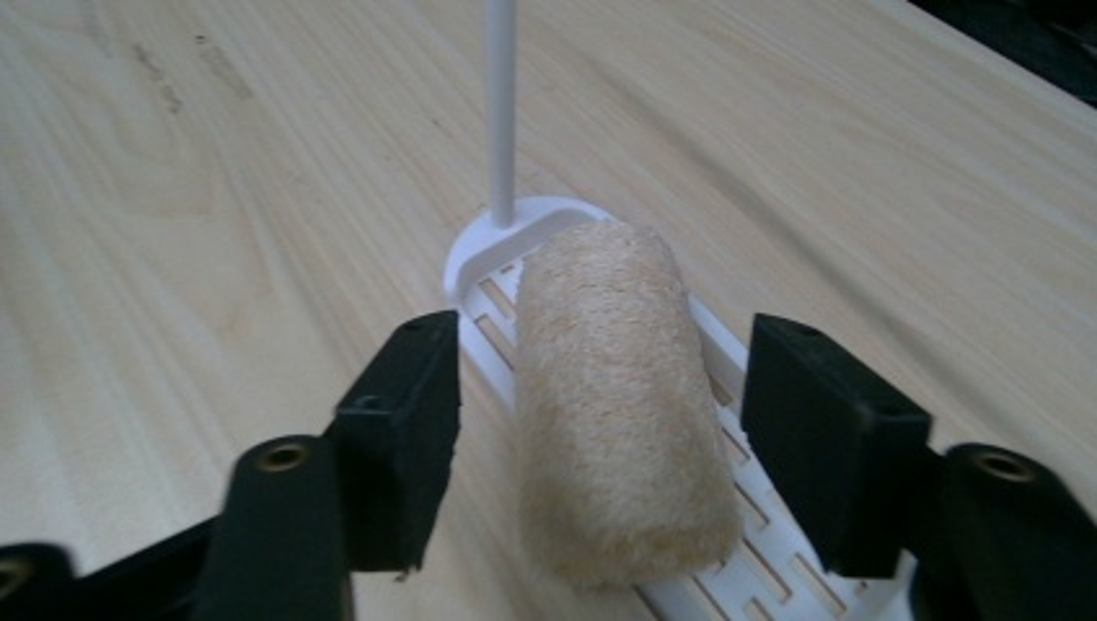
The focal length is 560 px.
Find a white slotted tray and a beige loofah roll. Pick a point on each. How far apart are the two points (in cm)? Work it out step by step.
White slotted tray: pixel (772, 586), depth: about 14.8 cm
Beige loofah roll: pixel (627, 511), depth: about 11.1 cm
Gap in the image plane: about 5.5 cm
Depth gap = 14.8 - 11.1 = 3.7 cm
Total distance = sqrt(gap in the image plane^2 + depth gap^2) = sqrt(5.5^2 + 3.7^2) = 6.6 cm
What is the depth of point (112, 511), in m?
0.150
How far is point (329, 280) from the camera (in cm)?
18.9
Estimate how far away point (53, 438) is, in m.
0.159
